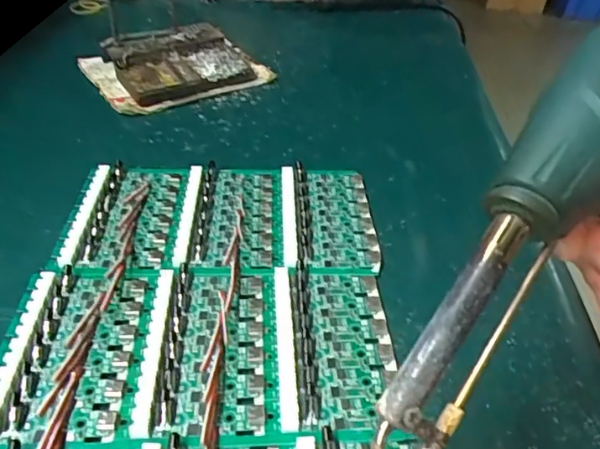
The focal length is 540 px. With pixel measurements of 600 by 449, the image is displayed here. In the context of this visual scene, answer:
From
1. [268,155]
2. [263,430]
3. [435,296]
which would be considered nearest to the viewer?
[263,430]

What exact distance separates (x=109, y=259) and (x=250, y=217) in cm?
8.9

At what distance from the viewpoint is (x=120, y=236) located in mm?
324

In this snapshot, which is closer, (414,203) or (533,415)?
(533,415)

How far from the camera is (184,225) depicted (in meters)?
0.328

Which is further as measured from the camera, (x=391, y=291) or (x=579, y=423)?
(x=391, y=291)

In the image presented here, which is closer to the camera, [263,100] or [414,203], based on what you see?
[414,203]

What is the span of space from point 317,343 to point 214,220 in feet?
0.368

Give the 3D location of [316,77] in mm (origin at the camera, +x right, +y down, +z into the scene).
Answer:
(16, -142, 521)

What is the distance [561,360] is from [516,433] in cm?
5.2

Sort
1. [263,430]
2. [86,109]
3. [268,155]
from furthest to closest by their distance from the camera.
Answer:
[86,109] > [268,155] > [263,430]

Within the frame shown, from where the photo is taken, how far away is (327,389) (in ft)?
0.820

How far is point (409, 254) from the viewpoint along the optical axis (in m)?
0.327

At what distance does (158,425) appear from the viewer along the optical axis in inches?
9.15

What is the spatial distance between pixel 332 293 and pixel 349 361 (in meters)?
0.046

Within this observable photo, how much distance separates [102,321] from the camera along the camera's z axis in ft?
0.904

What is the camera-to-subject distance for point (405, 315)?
29.1 centimetres

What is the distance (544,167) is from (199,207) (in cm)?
21.8

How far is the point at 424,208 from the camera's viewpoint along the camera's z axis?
0.364m

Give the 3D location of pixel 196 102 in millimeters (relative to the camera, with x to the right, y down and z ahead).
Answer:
(-89, -106, 467)

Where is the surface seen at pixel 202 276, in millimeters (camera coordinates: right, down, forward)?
(-55, 29, 303)

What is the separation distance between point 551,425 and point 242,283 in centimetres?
16.6

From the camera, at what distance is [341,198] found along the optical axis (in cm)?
36.4
